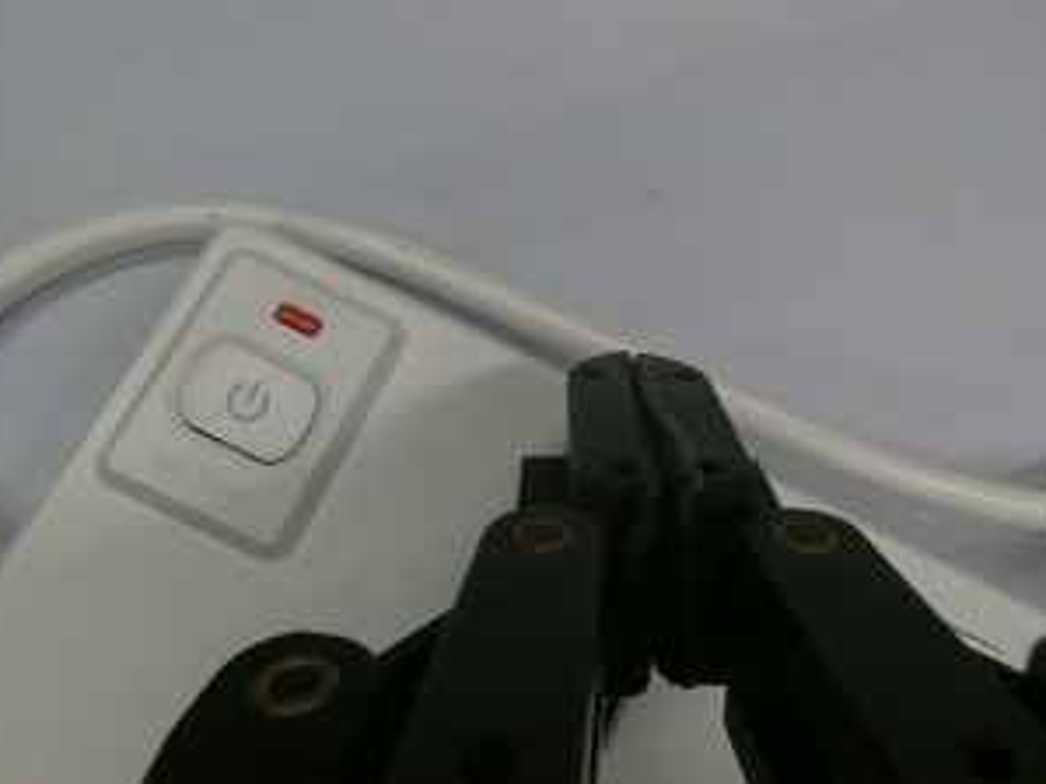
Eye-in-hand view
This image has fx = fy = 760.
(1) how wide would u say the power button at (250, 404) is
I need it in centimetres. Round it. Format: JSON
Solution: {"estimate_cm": 2}
